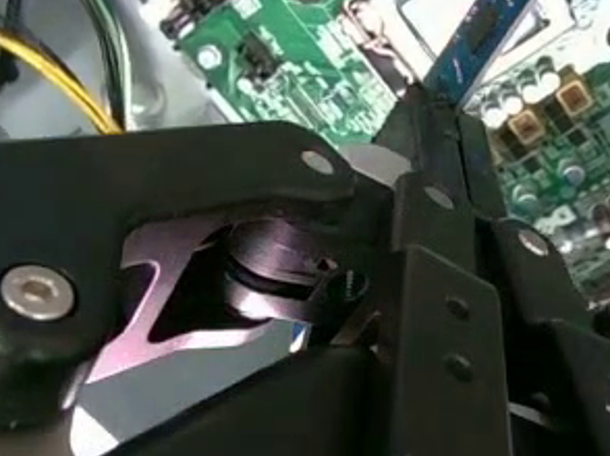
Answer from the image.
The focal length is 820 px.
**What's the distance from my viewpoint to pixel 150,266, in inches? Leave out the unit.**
4

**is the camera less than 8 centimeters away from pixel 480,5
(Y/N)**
N

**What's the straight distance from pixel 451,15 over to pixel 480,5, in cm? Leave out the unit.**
10

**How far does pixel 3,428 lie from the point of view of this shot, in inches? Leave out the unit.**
3

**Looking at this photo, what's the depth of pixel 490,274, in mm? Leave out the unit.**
119

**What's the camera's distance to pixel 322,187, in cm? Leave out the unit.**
11

